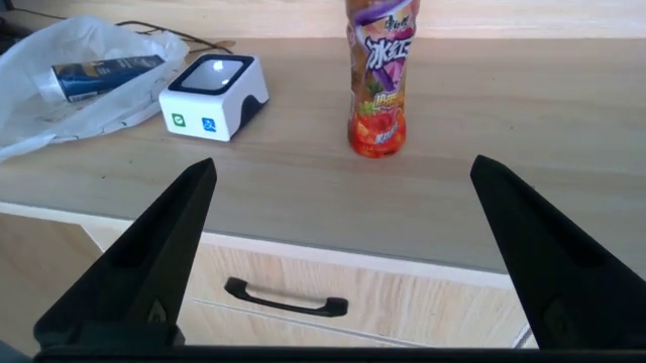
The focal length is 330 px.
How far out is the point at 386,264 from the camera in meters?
0.282

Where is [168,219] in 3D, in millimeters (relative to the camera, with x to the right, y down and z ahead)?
(-40, 10, 87)

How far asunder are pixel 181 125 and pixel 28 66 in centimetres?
29.9

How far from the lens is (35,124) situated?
0.492m

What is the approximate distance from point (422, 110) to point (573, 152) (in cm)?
17.4

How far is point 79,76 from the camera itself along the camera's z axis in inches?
20.99

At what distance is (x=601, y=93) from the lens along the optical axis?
0.436 meters

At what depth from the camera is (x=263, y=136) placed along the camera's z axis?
1.412 feet

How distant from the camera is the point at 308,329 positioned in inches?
15.29

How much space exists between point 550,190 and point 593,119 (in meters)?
0.151

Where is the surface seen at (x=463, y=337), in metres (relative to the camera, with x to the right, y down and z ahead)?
(0.139, 0.151, 0.325)

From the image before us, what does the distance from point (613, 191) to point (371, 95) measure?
0.252 metres

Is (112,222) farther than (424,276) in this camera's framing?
Yes

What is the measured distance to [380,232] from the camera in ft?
1.006

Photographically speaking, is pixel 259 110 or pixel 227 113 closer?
pixel 227 113

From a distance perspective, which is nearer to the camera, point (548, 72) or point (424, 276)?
point (424, 276)

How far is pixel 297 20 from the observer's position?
0.674 meters
